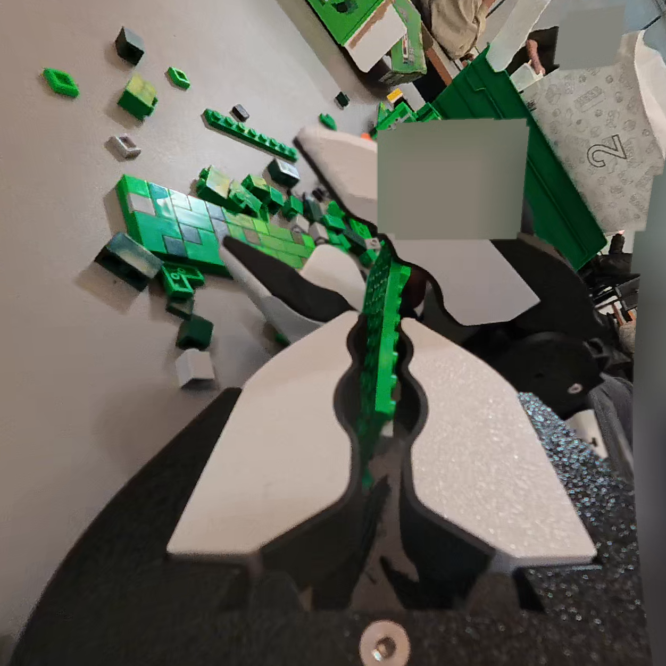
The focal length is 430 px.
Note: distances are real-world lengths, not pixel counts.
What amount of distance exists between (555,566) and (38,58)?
0.220 meters

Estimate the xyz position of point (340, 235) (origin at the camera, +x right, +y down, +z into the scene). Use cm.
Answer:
(0.7, -5.7, 25.8)

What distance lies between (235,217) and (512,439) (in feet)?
0.520

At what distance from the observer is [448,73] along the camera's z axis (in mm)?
1621

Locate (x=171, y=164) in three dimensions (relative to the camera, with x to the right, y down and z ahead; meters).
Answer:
(-0.066, -0.071, 0.194)

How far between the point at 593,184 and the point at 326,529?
0.559 metres

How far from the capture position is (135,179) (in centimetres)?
16.5

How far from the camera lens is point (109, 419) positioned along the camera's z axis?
123 millimetres

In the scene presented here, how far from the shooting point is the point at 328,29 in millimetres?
506

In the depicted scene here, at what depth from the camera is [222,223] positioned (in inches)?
7.42

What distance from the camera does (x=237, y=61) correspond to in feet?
0.956

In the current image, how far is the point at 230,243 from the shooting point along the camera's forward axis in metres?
0.140

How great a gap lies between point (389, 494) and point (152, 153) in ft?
0.572

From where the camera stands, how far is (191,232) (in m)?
0.172

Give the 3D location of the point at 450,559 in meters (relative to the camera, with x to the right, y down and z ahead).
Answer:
(0.020, 0.037, 0.067)

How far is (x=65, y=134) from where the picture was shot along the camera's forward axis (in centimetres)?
16.2
